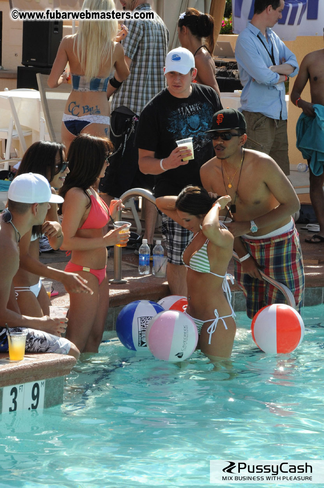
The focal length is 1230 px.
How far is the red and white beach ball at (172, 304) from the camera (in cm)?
996.9
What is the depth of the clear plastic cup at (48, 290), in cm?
985.2
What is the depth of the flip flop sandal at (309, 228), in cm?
1604.7
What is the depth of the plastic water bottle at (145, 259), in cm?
1195.3
